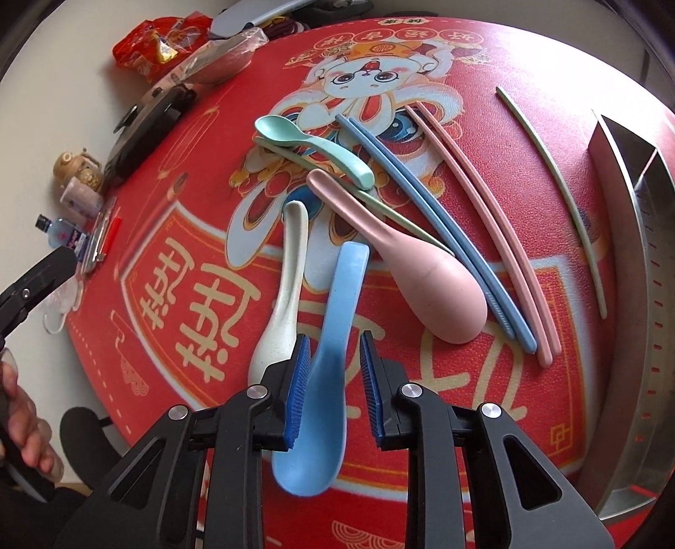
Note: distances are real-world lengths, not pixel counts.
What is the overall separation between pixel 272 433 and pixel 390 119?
23.2 centimetres

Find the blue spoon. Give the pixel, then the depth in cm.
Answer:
(333, 338), 13.3 cm

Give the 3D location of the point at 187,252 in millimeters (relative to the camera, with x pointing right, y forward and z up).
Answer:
(-136, 217, 26)

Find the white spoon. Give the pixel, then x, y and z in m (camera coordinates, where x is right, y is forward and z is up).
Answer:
[284,288], at (-0.030, 0.160, -0.005)

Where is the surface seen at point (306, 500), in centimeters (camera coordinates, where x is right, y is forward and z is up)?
(-1.6, 11.5, -13.2)

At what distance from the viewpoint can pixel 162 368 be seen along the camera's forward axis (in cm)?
18.4

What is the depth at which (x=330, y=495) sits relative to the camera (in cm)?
11.3

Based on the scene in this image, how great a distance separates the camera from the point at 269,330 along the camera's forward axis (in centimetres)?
14.8

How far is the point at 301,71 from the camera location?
28.4 centimetres

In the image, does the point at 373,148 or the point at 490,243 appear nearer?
the point at 490,243

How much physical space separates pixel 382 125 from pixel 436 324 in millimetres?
169

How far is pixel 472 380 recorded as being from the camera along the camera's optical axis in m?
0.113

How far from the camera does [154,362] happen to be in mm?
190

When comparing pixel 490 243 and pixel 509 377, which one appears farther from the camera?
pixel 490 243

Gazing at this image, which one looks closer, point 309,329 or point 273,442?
point 273,442

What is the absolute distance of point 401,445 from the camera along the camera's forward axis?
0.063 m

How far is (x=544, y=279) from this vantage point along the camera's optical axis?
11.3 centimetres

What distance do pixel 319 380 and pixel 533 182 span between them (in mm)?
188

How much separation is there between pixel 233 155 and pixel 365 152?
0.500 feet
